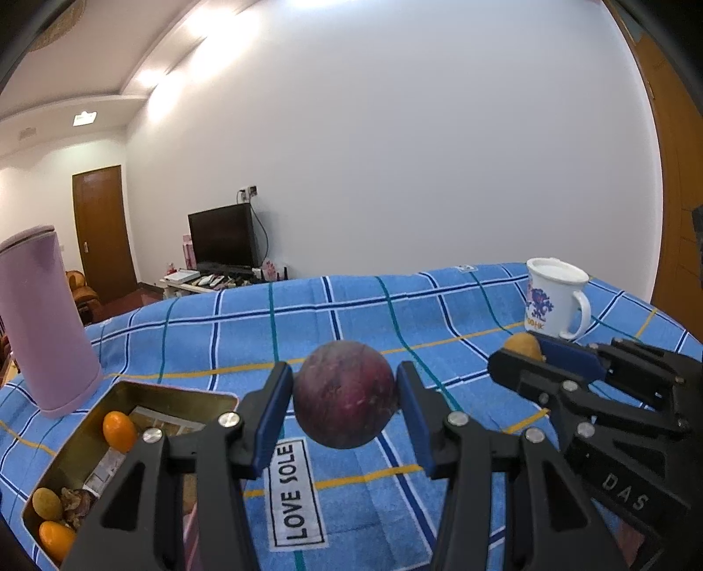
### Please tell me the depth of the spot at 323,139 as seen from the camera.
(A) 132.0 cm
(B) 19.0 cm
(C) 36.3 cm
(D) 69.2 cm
A

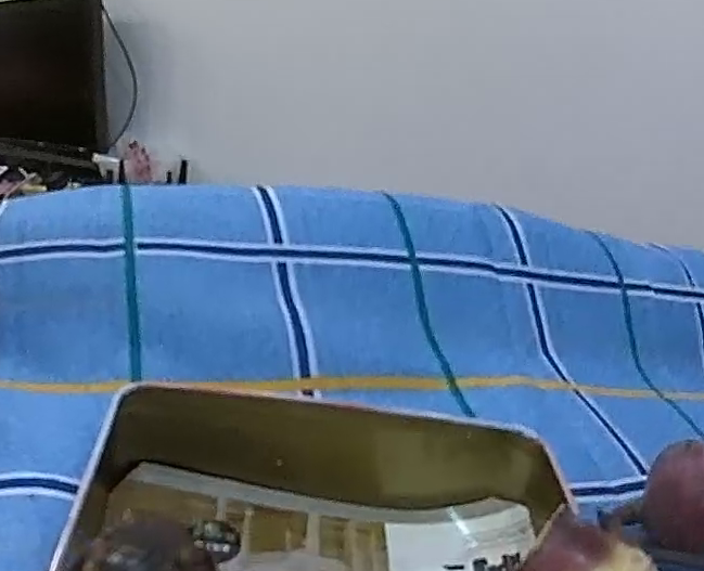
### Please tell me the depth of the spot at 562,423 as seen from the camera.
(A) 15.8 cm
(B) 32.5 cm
B

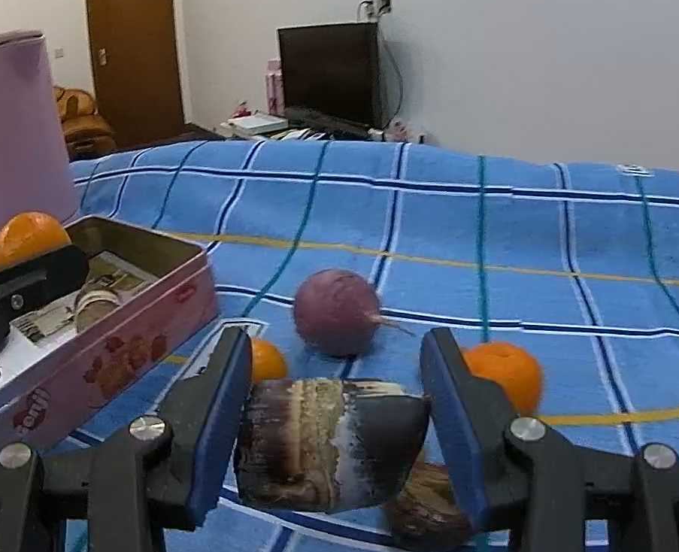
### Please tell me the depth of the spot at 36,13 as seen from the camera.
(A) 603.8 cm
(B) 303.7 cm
B

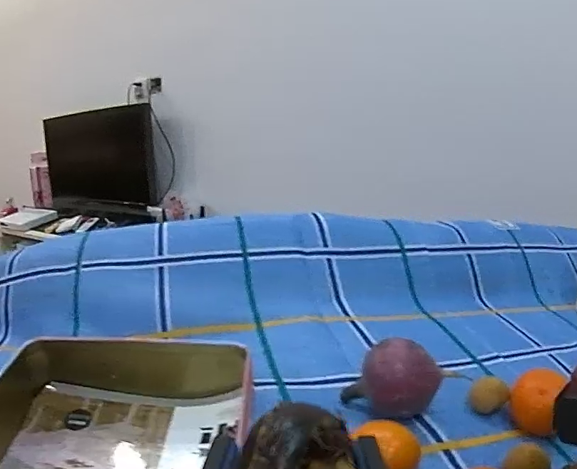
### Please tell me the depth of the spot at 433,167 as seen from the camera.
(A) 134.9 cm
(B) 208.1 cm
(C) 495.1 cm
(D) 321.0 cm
A

